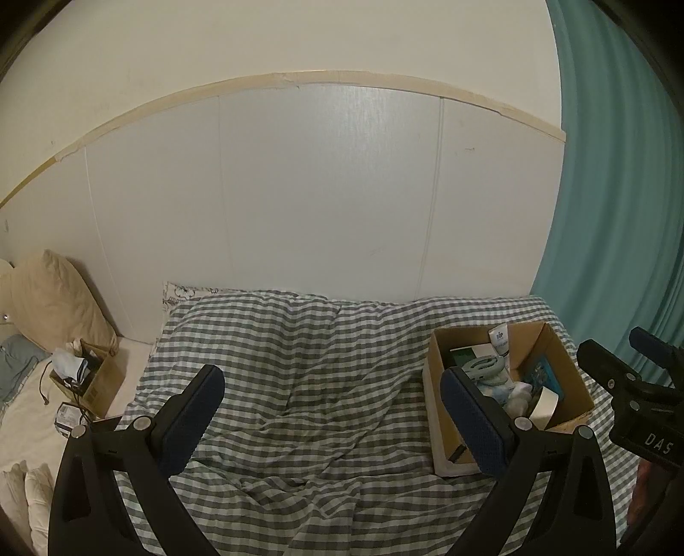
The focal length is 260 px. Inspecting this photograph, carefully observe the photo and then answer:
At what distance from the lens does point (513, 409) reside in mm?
240

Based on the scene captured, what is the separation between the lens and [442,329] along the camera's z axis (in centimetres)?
31.0

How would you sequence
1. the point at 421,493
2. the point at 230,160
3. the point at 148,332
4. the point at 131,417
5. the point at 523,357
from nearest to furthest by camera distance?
1. the point at 421,493
2. the point at 131,417
3. the point at 523,357
4. the point at 230,160
5. the point at 148,332

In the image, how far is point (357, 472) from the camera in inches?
10.26

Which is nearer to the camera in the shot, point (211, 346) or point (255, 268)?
point (211, 346)

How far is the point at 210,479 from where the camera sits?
0.679 feet

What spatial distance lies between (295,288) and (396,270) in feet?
0.648

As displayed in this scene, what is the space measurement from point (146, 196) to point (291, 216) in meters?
0.338

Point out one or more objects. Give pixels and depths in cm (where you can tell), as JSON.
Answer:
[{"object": "white panelled wall", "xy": [321, 193], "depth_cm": 42.0}, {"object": "teal curtain", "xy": [616, 214]}, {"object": "beige pillow", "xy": [56, 300]}, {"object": "smaller cardboard box", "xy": [92, 385]}]

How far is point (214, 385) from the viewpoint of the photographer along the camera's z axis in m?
0.092

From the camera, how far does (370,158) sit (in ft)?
1.255

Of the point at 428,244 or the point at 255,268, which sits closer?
the point at 428,244

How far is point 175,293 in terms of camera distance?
1.710ft

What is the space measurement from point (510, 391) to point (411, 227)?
30.7 cm

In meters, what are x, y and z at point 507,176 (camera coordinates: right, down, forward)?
(0.308, -0.203, 0.361)

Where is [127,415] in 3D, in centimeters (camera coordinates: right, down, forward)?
(-31.9, 19.1, 27.8)

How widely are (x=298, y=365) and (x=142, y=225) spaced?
46.8 centimetres

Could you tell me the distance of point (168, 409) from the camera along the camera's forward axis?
67 millimetres
